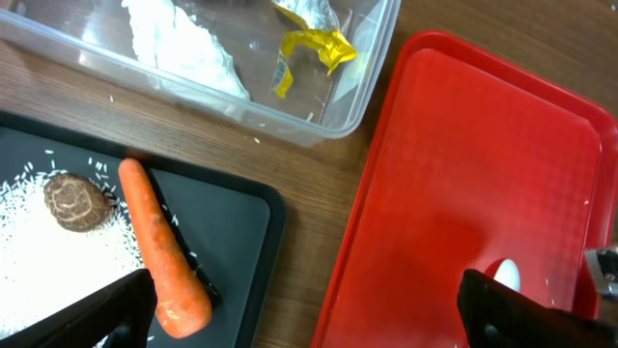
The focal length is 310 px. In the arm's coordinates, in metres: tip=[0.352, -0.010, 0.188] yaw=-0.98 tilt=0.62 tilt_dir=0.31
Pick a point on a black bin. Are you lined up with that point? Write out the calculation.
Black bin: at (241, 232)
Spot straight below the gripper: (265, 239)
Offset right in the picture: about -0.021 m
Offset up in the picture: about 0.006 m
Picture right, in the arm's axes = (cos(yaw), sin(yaw)) = (cos(-0.98), sin(-0.98)) = (0.557, -0.830)
Picture up, in the arm's axes = (-sin(yaw), cos(yaw)) = (0.830, 0.557)
Move = offset right * picture right + offset up * picture up = -0.021 * (0.557, -0.830) + 0.006 * (0.830, 0.557) = (-0.007, 0.021) m
Goal = tip + move = (0.352, -0.010) + (-0.007, 0.021) = (0.345, 0.011) m
Distance to move = sqrt((-0.007)^2 + 0.021^2) = 0.022 m
Lined up (within 0.02 m)? 0.022 >= 0.02, so no
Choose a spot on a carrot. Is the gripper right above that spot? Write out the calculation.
Carrot: at (165, 261)
Spot straight below the gripper: (265, 239)
Offset right in the picture: about -0.079 m
Offset up in the picture: about -0.015 m
Picture right, in the arm's axes = (cos(yaw), sin(yaw)) = (cos(-0.98), sin(-0.98)) = (0.557, -0.830)
Picture up, in the arm's axes = (-sin(yaw), cos(yaw)) = (0.830, 0.557)
Move = offset right * picture right + offset up * picture up = -0.079 * (0.557, -0.830) + (-0.015) * (0.830, 0.557) = (-0.056, 0.057) m
Goal = tip + move = (0.352, -0.010) + (-0.056, 0.057) = (0.296, 0.047) m
Distance to move = sqrt((-0.056)^2 + 0.057^2) = 0.080 m
Lined up (within 0.02 m)? 0.080 >= 0.02, so no
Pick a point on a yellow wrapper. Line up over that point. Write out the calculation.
Yellow wrapper: at (330, 47)
Spot straight below the gripper: (265, 239)
Offset right in the picture: about 0.050 m
Offset up in the picture: about 0.172 m
Picture right, in the arm's axes = (cos(yaw), sin(yaw)) = (cos(-0.98), sin(-0.98)) = (0.557, -0.830)
Picture up, in the arm's axes = (-sin(yaw), cos(yaw)) = (0.830, 0.557)
Move = offset right * picture right + offset up * picture up = 0.050 * (0.557, -0.830) + 0.172 * (0.830, 0.557) = (0.171, 0.054) m
Goal = tip + move = (0.352, -0.010) + (0.171, 0.054) = (0.523, 0.044) m
Distance to move = sqrt(0.171^2 + 0.054^2) = 0.179 m
Lined up before the move (within 0.02 m)? 0.179 >= 0.02, so no
